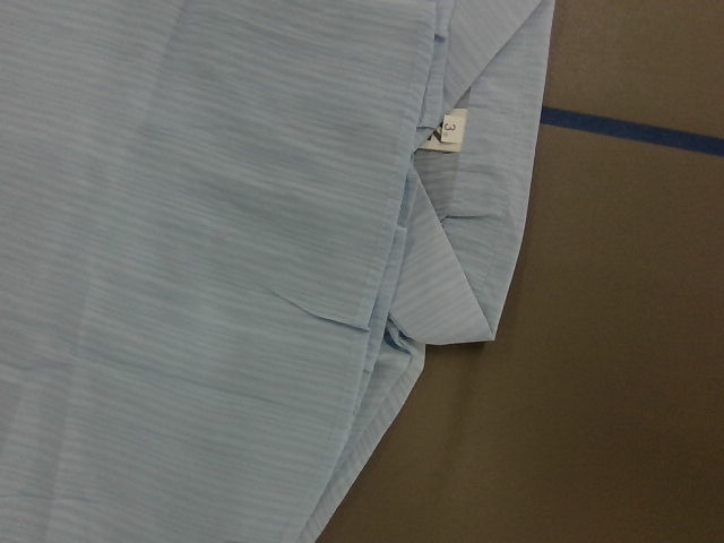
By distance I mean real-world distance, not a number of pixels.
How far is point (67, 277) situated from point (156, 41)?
0.14 metres

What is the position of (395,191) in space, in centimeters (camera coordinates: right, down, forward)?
(1.8, -4.3, 28.7)

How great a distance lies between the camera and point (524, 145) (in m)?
0.29

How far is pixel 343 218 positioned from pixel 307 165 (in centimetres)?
3.6

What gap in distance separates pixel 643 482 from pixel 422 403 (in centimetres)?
12.3

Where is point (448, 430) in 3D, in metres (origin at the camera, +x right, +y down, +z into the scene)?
(0.046, 0.087, 0.282)

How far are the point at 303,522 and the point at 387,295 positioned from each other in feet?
0.42

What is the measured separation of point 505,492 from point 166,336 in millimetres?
201

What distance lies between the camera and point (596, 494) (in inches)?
10.92

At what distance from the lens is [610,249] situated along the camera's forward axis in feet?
0.94

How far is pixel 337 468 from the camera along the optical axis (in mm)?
281

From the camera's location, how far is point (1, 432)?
284mm

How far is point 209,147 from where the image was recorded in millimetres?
292

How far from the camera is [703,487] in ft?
0.90

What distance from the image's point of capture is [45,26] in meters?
0.30

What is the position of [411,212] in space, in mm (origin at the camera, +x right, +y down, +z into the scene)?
(26, -32, 287)

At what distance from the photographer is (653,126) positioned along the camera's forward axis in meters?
0.29
